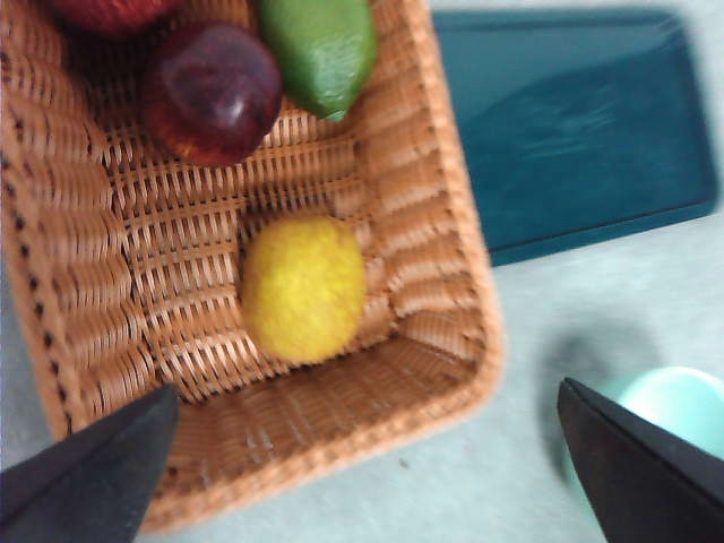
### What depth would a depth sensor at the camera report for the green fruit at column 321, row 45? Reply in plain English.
The green fruit at column 321, row 45 has a depth from the camera of 23.6 cm.

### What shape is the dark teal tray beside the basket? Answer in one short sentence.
The tray is a rectangle with rounded corners.

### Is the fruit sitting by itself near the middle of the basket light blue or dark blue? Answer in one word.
Yellow

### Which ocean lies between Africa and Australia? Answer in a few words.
The Indian Ocean

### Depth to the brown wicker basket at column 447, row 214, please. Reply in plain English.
From the lens, the brown wicker basket at column 447, row 214 is about 25.4 cm away.

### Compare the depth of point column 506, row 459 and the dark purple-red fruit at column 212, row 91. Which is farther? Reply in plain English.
Between the dark purple-red fruit at column 212, row 91 and point column 506, row 459, the one that lies farther from the camera is point column 506, row 459.

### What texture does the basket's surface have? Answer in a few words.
A woven wicker texture

